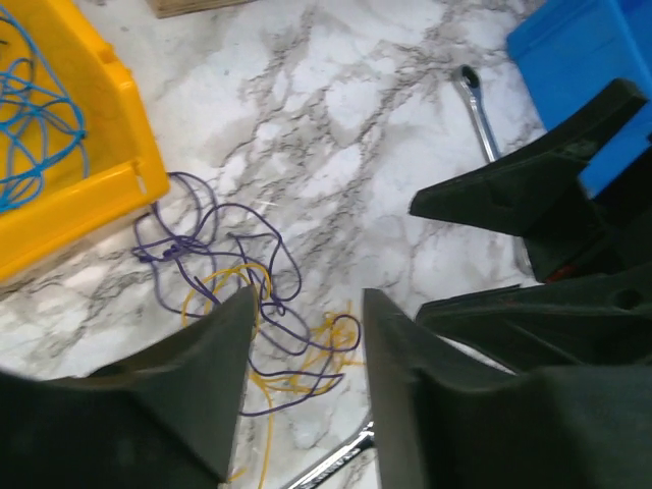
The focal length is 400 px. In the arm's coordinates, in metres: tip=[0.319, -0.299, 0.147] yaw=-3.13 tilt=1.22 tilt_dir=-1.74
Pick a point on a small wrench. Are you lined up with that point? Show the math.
Small wrench: at (465, 76)
Going straight down, the gripper lands at: (230, 331)
Error right in the image ≈ 0.227 m
Error up in the image ≈ 0.277 m
Image right, in the arm's axes = (cos(yaw), sin(yaw)) = (cos(-3.13), sin(-3.13)) = (-1.000, -0.012)
Image up, in the arm's axes = (-sin(yaw), cos(yaw)) = (0.012, -1.000)
Move = error right × image right + error up × image up = 0.227 × (-1.000, -0.012) + 0.277 × (0.012, -1.000) = (-0.224, -0.280) m
New position = tip + move = (0.319, -0.299) + (-0.224, -0.280) = (0.095, -0.579) m
Distance to move = √((-0.224)² + (-0.280)²) = 0.359 m
Lined up (within 0.02 m)? 0.359 ≥ 0.02, so no
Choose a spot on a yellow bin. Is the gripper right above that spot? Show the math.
Yellow bin: at (127, 178)
Going straight down, the gripper lands at: (230, 331)
Error right in the image ≈ -0.071 m
Error up in the image ≈ 0.073 m
Image right, in the arm's axes = (cos(yaw), sin(yaw)) = (cos(-3.13), sin(-3.13)) = (-1.000, -0.012)
Image up, in the arm's axes = (-sin(yaw), cos(yaw)) = (0.012, -1.000)
Move = error right × image right + error up × image up = -0.071 × (-1.000, -0.012) + 0.073 × (0.012, -1.000) = (0.072, -0.072) m
New position = tip + move = (0.319, -0.299) + (0.072, -0.072) = (0.391, -0.371) m
Distance to move = √(0.072² + (-0.072)²) = 0.102 m
Lined up (within 0.02 m)? 0.102 ≥ 0.02, so no
